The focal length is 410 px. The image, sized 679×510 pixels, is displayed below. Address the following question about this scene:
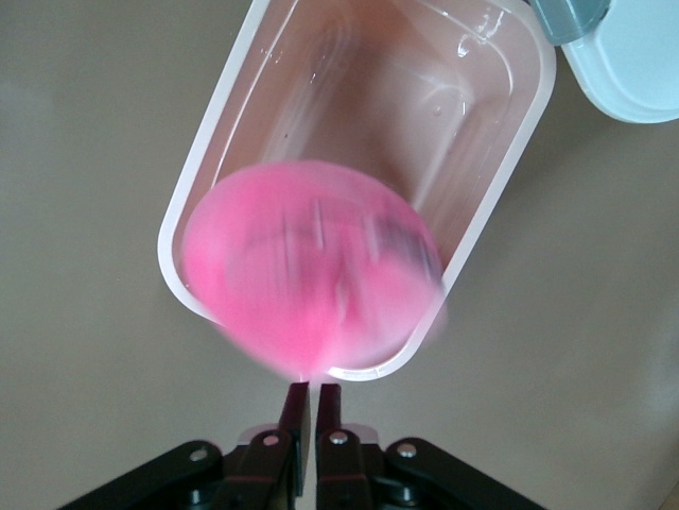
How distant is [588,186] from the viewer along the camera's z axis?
1.511 ft

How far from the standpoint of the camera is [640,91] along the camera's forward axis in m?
0.262

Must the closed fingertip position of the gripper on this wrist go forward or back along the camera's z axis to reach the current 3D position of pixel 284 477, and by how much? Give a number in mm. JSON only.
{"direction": "back", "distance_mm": 54}

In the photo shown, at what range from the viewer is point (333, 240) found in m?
0.208

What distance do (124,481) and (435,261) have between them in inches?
6.78

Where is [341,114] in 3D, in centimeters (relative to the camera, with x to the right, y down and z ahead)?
(-0.1, -15.8, 45.6)

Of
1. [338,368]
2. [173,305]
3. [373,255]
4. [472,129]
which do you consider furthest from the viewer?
[173,305]

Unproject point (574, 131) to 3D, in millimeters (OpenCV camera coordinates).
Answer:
(258, -139, 452)

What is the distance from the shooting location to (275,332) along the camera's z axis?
0.191 m

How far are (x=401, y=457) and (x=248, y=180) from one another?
172mm

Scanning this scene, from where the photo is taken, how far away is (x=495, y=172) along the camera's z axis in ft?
1.065

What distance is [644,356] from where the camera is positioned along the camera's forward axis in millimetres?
488

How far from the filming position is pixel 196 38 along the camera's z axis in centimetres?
44.6

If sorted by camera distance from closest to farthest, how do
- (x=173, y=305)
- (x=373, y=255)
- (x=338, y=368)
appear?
(x=338, y=368), (x=373, y=255), (x=173, y=305)

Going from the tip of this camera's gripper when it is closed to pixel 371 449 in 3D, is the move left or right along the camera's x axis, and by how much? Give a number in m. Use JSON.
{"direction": "right", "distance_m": 0.020}

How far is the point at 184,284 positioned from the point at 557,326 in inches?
16.44

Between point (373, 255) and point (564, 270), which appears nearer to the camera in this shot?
point (373, 255)

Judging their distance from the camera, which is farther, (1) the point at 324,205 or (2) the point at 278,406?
(2) the point at 278,406

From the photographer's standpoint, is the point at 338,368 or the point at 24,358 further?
the point at 24,358

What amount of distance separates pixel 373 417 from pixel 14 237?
1.582 ft

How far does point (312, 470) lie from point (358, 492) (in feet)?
1.139

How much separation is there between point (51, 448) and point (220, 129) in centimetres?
48.3

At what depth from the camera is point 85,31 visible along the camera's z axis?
17.60 inches

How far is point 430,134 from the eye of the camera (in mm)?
457

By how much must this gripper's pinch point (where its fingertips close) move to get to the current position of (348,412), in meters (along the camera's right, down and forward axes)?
(0.019, 0.132, 0.341)

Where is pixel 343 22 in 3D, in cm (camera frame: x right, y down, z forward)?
(0.1, -24.8, 43.2)

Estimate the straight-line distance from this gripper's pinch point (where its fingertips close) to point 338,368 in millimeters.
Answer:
24
